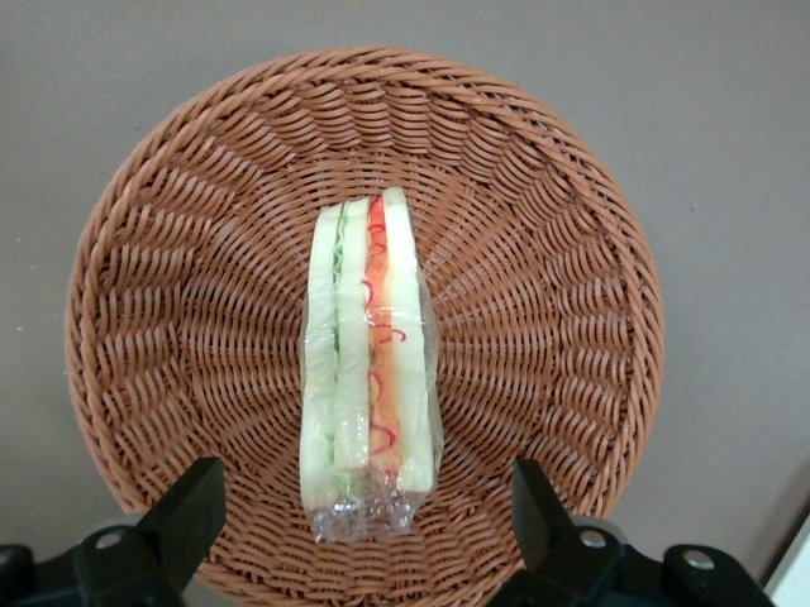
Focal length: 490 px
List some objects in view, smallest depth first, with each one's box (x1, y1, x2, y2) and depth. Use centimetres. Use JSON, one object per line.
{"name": "wrapped sandwich", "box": [300, 187, 443, 541], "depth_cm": 17.4}
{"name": "brown wicker basket", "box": [66, 47, 663, 606], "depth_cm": 27.8}

